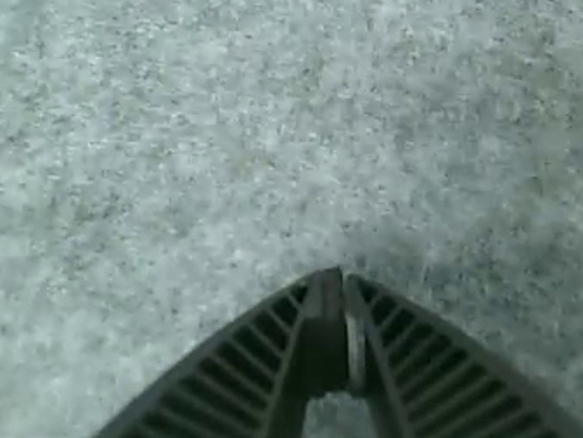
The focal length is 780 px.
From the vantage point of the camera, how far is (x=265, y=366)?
0.365 feet

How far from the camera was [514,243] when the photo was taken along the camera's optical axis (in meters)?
0.159

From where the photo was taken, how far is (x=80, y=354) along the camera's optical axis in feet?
0.497

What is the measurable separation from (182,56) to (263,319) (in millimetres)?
72

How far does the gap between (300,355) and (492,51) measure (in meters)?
0.092

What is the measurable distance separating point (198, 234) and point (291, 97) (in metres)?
0.035

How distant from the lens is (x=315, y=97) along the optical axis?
166mm

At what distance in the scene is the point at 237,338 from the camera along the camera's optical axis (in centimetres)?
11.4

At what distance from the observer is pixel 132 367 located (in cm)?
15.1

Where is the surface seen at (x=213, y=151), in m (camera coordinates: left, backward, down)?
(0.016, -0.163, -0.014)

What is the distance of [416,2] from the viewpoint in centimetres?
17.3

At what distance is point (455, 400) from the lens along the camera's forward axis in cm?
9.6

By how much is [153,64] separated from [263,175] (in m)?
0.034

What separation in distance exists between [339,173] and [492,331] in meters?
0.044

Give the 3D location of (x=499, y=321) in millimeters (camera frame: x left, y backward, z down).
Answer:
(-42, -155, 21)

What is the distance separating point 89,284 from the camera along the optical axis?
0.509 feet

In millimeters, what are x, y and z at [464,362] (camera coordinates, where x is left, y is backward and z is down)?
(-23, -103, 19)
